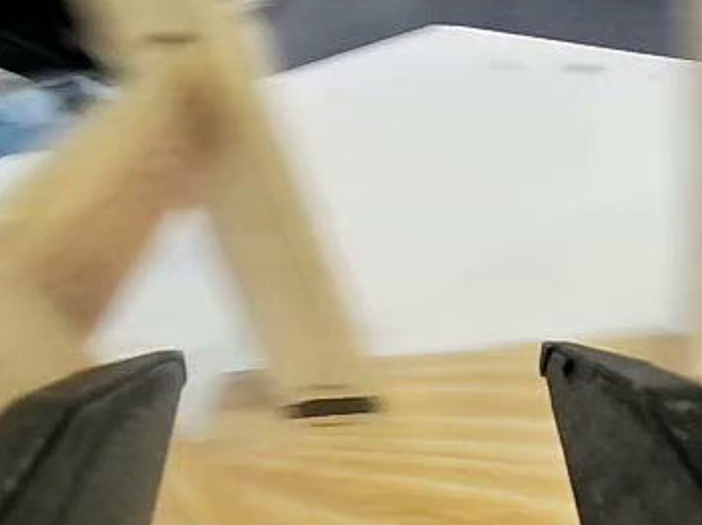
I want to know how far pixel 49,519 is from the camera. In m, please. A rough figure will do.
0.06 metres.
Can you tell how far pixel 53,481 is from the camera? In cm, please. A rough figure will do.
6 centimetres.
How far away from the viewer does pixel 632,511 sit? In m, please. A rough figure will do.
0.07 metres.
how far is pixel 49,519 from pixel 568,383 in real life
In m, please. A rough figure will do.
0.07 metres.
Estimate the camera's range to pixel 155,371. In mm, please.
87 millimetres.
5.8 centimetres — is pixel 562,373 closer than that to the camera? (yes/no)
No.
